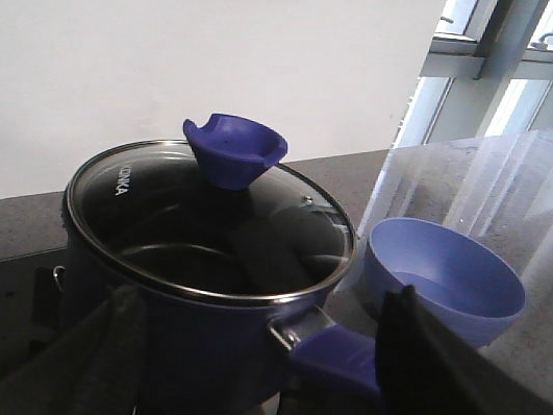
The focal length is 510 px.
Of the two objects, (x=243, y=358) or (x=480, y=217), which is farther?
(x=480, y=217)

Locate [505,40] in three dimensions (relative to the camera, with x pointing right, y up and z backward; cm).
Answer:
(72.9, 53.3, -163.6)

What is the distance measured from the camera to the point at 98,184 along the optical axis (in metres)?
0.285

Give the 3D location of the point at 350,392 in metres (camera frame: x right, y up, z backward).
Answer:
(0.032, -0.079, -0.227)

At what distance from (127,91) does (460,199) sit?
0.519m

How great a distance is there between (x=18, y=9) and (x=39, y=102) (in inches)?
3.35

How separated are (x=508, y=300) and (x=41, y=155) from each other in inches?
18.57

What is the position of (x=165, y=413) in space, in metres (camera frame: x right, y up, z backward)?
(-0.059, -0.108, -0.279)

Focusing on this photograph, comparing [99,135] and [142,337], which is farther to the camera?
[99,135]

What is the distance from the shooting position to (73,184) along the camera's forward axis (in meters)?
0.275

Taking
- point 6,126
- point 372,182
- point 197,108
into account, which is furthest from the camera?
point 372,182

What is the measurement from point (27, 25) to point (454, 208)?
592mm

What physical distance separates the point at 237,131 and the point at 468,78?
1.615 m

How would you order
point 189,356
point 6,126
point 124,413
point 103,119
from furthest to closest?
point 103,119
point 6,126
point 189,356
point 124,413

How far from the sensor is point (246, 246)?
0.890 ft

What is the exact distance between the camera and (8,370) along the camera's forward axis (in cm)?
34.5

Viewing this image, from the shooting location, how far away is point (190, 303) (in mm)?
230

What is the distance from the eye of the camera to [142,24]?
1.637 ft

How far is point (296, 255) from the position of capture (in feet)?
0.902

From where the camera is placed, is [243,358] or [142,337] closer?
[142,337]

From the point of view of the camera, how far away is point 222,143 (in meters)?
0.293

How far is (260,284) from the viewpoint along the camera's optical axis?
0.813 feet

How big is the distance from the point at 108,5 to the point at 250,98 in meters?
0.222
